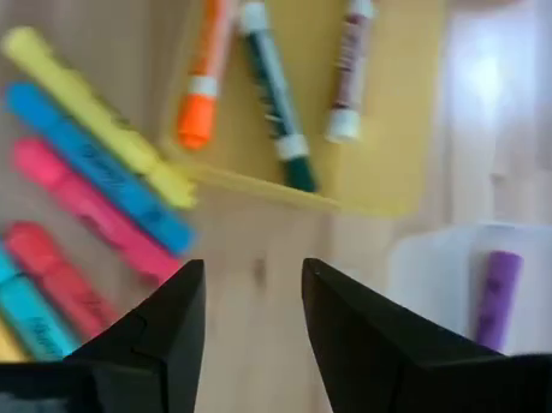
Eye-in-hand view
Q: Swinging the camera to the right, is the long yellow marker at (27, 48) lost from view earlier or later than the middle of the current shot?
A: earlier
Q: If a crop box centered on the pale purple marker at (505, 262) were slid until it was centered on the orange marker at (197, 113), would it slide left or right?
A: left
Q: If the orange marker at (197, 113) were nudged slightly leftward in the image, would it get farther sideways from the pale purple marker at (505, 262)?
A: yes
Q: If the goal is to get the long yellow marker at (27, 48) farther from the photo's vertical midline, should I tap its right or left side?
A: right
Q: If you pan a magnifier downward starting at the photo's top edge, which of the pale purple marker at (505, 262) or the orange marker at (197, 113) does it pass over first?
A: the orange marker
